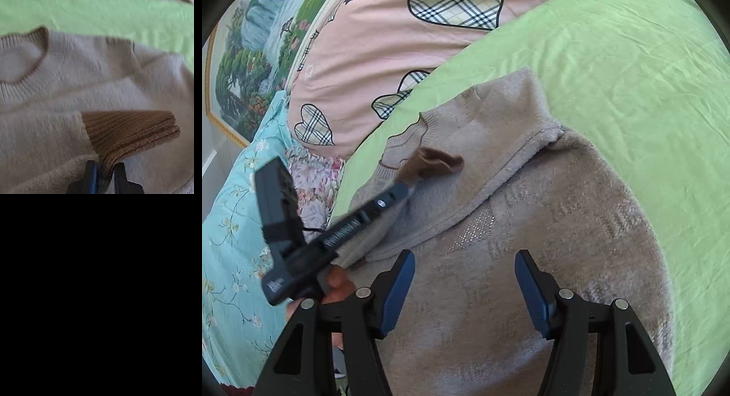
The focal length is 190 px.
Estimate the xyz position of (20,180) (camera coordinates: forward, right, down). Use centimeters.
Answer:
(13.0, -6.0, 6.3)

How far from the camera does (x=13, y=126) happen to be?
156 millimetres

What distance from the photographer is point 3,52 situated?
0.714 feet

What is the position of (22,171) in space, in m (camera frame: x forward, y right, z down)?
(0.135, -0.060, 0.057)

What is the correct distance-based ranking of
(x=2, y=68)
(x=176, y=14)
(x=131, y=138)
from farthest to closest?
1. (x=176, y=14)
2. (x=2, y=68)
3. (x=131, y=138)

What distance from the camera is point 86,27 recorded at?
0.303 metres

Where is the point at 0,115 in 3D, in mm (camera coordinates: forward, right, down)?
(166, -92, 15)

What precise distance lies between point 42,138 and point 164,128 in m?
0.100

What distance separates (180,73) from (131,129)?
0.543 feet

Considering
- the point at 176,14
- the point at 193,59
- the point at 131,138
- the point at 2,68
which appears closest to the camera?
the point at 131,138

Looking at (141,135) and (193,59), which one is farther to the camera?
(193,59)

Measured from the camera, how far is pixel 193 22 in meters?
0.394

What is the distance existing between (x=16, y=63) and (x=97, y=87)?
10.3 cm

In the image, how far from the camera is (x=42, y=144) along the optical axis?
15.2cm

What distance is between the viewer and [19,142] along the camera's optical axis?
149 mm

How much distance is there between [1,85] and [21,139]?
0.236 feet

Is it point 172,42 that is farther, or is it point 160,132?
point 172,42

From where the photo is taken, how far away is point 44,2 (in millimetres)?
315

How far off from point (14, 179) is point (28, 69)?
0.132 m

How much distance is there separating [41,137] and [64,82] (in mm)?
79

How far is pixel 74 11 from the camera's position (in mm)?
322

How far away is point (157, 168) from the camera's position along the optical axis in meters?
0.156

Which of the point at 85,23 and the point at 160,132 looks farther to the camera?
the point at 85,23
